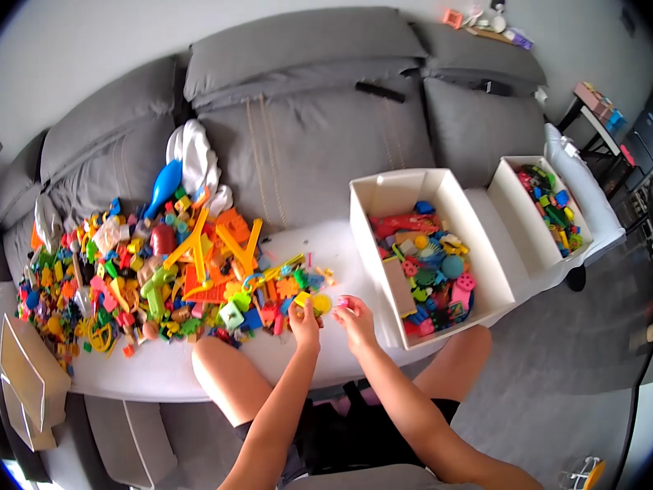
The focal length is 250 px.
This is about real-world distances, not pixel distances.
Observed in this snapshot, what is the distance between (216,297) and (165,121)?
0.549 metres

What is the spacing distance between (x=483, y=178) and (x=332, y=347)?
2.544 feet

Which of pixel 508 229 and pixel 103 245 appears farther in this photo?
pixel 508 229

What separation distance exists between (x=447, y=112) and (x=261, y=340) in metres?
0.942

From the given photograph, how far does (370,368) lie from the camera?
0.408 metres

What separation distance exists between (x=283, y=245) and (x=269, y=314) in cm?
21.3

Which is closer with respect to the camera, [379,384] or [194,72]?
[379,384]

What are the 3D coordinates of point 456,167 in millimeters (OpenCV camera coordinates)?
(464, -276, 784)

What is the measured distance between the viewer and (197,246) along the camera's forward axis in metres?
0.576

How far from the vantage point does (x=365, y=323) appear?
46.2 centimetres

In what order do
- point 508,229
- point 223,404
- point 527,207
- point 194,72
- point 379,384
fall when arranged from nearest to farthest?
point 379,384
point 223,404
point 194,72
point 527,207
point 508,229

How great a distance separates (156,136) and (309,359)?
73.1 cm

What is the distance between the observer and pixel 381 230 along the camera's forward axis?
2.308ft

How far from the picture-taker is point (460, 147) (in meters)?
0.753

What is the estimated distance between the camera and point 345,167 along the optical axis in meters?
0.656

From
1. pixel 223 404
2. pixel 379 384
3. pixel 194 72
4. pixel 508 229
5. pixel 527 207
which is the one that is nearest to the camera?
pixel 379 384

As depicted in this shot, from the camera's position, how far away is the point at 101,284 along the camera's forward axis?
0.534m

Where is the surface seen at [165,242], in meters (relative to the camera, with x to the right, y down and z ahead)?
(-0.408, -0.006, 0.543)

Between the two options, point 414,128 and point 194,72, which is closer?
point 194,72

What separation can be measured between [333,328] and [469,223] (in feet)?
1.437

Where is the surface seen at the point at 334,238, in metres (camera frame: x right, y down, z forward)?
(0.022, -0.020, 0.733)

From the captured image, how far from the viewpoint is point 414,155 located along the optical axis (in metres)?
0.704

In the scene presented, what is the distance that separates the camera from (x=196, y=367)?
49.2cm
